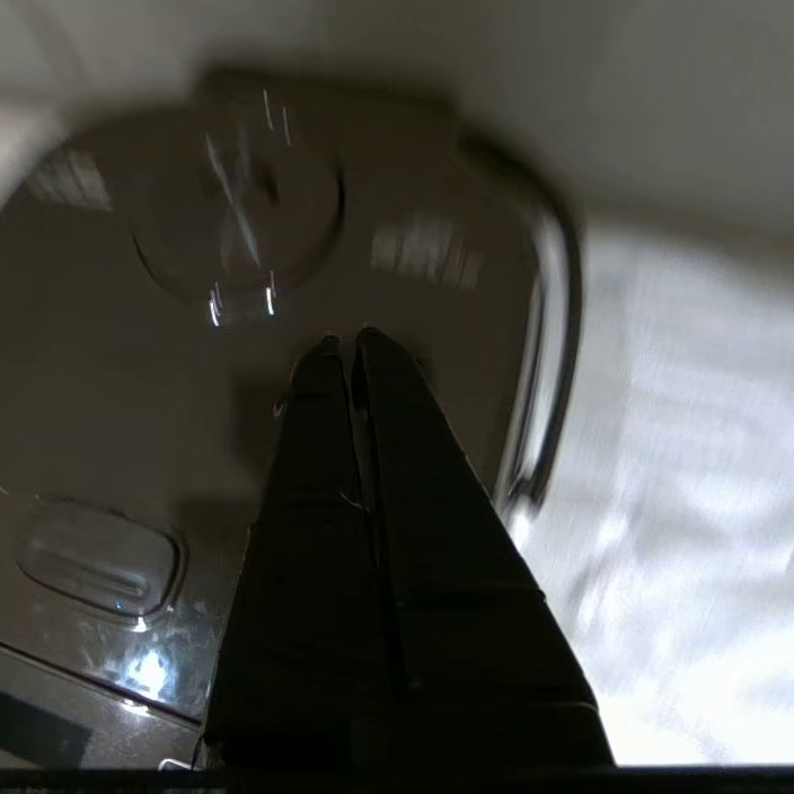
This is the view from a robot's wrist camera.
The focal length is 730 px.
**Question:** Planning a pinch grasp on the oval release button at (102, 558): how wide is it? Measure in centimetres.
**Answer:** Best guess: 3.1 cm.

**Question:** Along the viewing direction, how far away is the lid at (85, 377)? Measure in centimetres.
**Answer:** Roughly 27.3 cm from the viewpoint.

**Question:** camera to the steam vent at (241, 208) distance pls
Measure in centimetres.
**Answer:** About 28.7 cm.

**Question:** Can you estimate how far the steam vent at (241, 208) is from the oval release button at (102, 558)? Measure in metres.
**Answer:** It's about 0.143 m.

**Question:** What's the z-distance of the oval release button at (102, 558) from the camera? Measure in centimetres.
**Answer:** Estimated at 24.6 cm.

